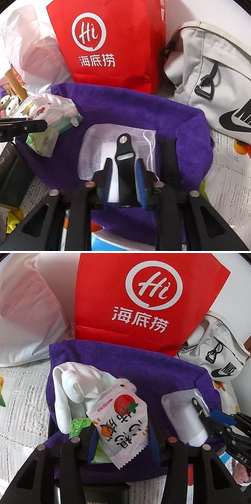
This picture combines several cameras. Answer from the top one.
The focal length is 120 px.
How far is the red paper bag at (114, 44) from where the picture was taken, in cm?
I'd estimate 17 cm.
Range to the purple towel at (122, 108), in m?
About 0.23 m from the camera.
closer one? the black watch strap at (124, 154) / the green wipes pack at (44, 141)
The black watch strap is nearer the lens.
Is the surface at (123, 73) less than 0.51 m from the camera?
Yep
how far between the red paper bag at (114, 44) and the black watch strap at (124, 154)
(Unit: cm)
Around 18 cm.
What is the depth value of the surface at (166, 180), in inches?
5 in.
